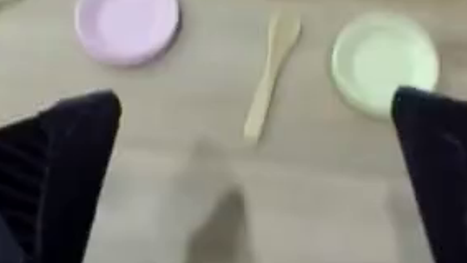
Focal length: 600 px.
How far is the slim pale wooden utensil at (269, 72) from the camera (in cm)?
47.6
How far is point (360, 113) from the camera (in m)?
0.444
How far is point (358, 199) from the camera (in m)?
0.421
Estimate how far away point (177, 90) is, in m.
0.449
